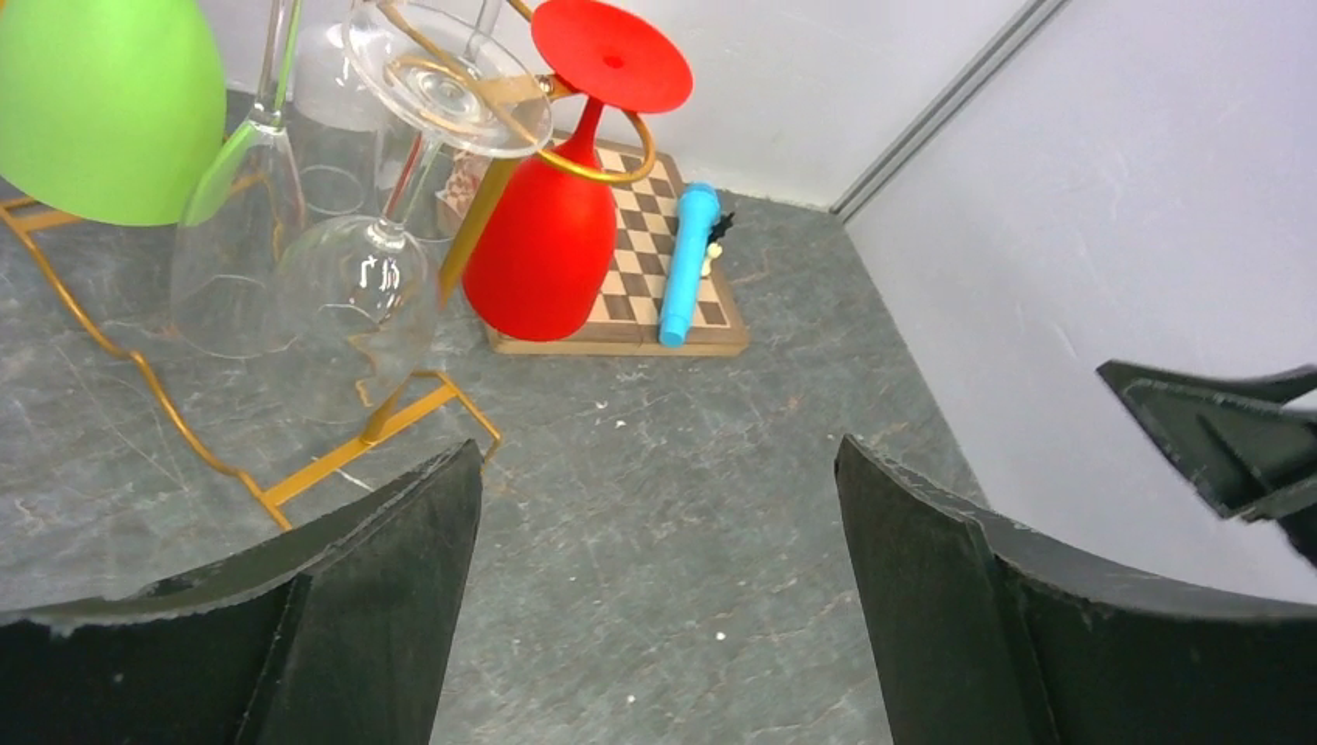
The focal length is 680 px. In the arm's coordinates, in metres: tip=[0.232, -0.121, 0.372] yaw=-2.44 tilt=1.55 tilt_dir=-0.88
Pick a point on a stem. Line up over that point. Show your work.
Stem: pixel (277, 58)
Going straight down, the gripper lands at: (375, 734)
Offset right in the image ≈ -0.129 m
Offset up in the image ≈ 0.172 m
Image right, in the arm's axes = (cos(yaw), sin(yaw)) = (cos(-2.44), sin(-2.44)) = (-0.764, -0.645)
Image up, in the arm's axes = (-sin(yaw), cos(yaw)) = (0.645, -0.764)
Move = offset right · image right + offset up · image up = -0.129 · (-0.764, -0.645) + 0.172 · (0.645, -0.764) = (0.209, -0.048) m
New position = tip + move = (0.232, -0.121) + (0.209, -0.048) = (0.441, -0.169) m
Length of the move = √(0.209² + (-0.048)²) = 0.214 m
Lined up before the move (within 0.02 m)? 0.214 ≥ 0.02, so no
